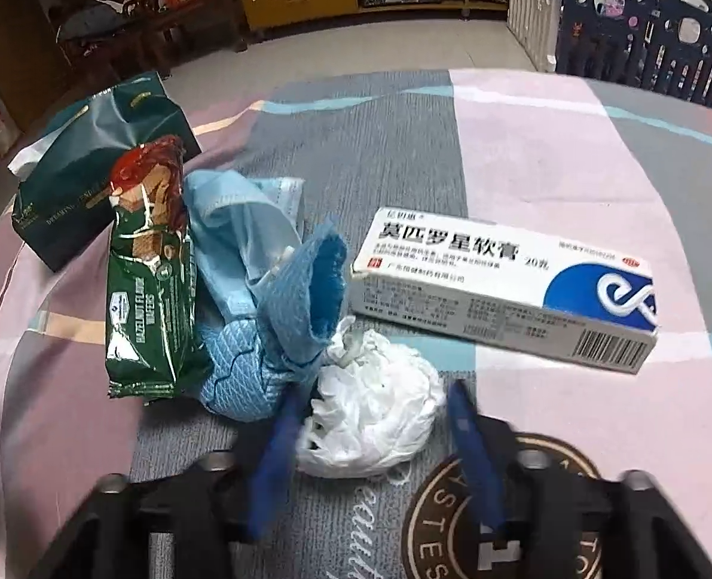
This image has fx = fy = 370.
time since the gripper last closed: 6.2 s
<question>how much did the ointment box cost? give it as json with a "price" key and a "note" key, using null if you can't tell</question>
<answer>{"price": null, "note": "can't tell the price from the photo"}</answer>
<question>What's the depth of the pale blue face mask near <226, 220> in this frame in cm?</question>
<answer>Around 14.9 centimeters</answer>
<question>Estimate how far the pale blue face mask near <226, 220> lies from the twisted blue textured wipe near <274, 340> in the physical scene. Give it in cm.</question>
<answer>Around 6.4 centimeters</answer>
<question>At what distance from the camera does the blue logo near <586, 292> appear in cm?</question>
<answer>Around 12.8 centimeters</answer>
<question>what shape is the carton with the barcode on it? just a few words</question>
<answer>a long rectangular box</answer>
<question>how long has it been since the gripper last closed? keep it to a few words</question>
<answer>6.2 s</answer>
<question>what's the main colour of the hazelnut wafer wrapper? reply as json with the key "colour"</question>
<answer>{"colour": "green"}</answer>
